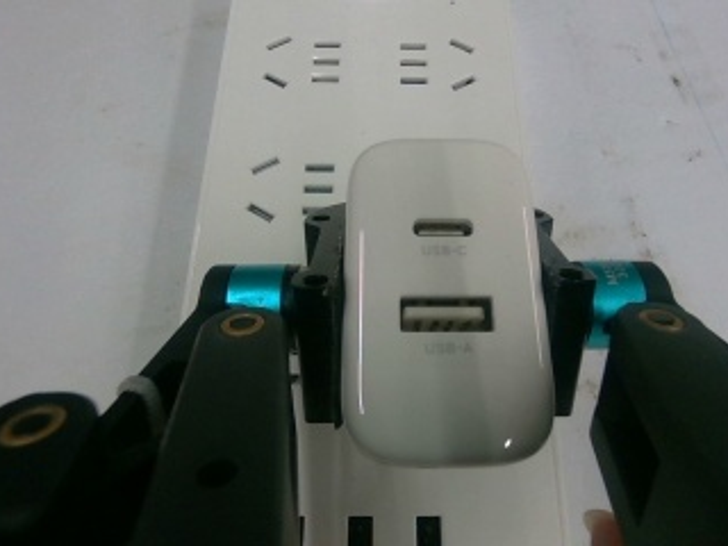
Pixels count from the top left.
To pick up the charger, how wide is it across (m)?
0.034
Determine whether the charger or the power strip is closer to the camera.
charger
How long is it, the charger (m)?
0.059
The power strip at pixel (367, 103) from the charger at pixel (449, 303), distance (m)?
0.074
